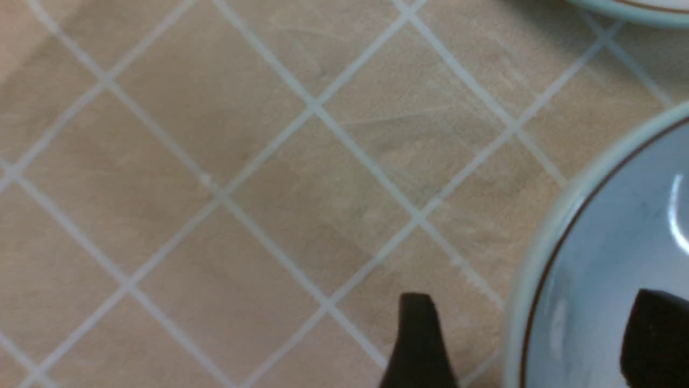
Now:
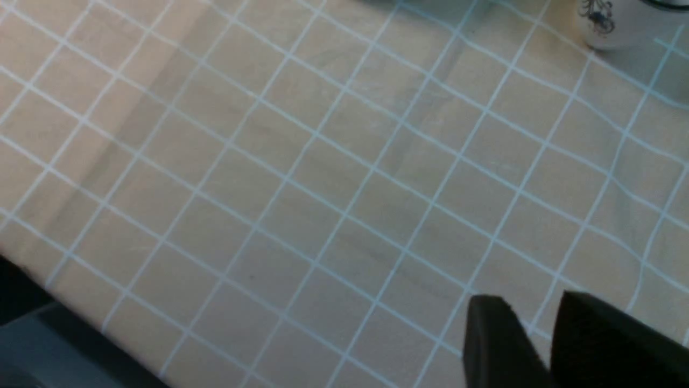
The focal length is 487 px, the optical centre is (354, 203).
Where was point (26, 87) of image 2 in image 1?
out of view
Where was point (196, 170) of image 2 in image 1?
[56, 323]
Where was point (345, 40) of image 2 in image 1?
[456, 97]
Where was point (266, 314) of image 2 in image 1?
out of view
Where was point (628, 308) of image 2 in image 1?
out of view
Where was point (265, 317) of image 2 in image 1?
out of view
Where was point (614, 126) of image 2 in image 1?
out of view
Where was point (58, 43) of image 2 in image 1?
out of view
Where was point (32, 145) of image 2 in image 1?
out of view
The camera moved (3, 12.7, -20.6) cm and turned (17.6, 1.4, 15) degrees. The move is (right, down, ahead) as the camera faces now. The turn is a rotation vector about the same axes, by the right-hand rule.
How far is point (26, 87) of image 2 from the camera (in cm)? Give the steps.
Same point in image 1: out of view, so can't triangulate
Depth ≈ 34.2 cm
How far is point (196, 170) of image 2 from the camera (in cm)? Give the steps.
Same point in image 1: (56, 323)
Lens distortion: small
Corrected for the turn = (56, 323) rotated by (-17.6, -1.4, -15) degrees = (58, 598)
Parallax in y = 598 - 170 = 428 px
Pixels from centre = 598 - 203 = 395 px
Depth = (focal length · move down - pixels from centre · move ahead) / parallax = (487 · 12.7 - 395 · (-20.6)) / 428 = (6184.9 - (-8137)) / 428 = 14321.9 / 428 = 33.5 cm
